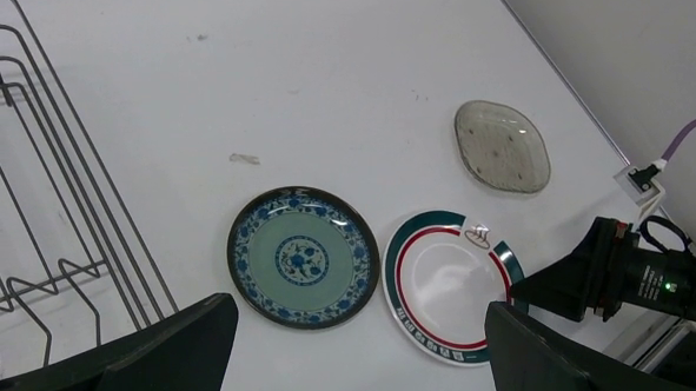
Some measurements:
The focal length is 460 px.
Input: In the photo, does the teal patterned plate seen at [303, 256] appear to the left of the hand? Yes or no?
Output: Yes
